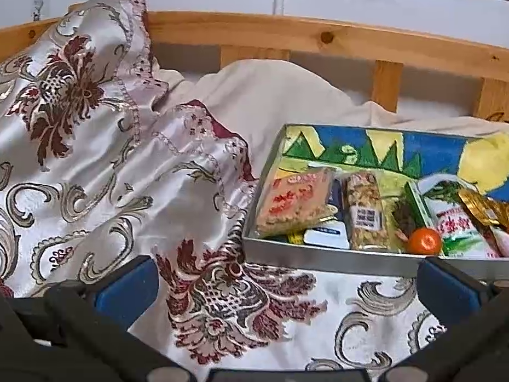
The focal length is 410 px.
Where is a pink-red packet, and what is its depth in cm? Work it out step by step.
Pixel: (294, 200)
Endpoints: (258, 207), (328, 199)
Size in pixels = sqrt((328 - 258)^2 + (207 - 199)^2) = 70 px
Actual size ≈ 7.7 cm
Depth = focal length * actual size / size in pixels = 410 * 7.7 / 70 = 45.1 cm
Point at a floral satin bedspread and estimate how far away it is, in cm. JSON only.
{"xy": [39, 176], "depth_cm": 37.9}
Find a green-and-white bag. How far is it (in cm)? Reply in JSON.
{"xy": [463, 228], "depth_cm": 41.1}
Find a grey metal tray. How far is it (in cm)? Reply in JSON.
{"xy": [395, 264], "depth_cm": 37.6}
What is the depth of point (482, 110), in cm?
64.2
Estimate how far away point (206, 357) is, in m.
0.278
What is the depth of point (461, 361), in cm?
6.3
